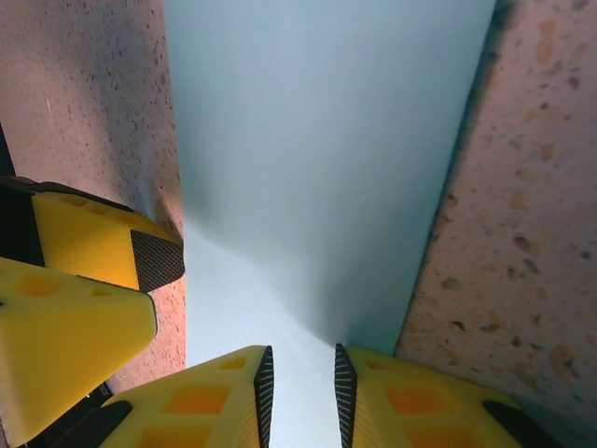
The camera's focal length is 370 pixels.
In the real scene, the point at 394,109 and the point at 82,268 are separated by 13.9 centimetres, point to point.
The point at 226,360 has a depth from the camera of 7.9 centimetres.
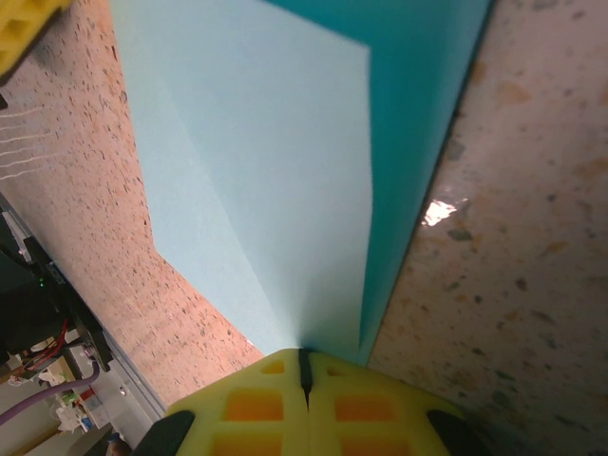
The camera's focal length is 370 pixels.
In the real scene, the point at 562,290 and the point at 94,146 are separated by 16.1 centimetres, point to point.
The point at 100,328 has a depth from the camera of 34.9 centimetres.
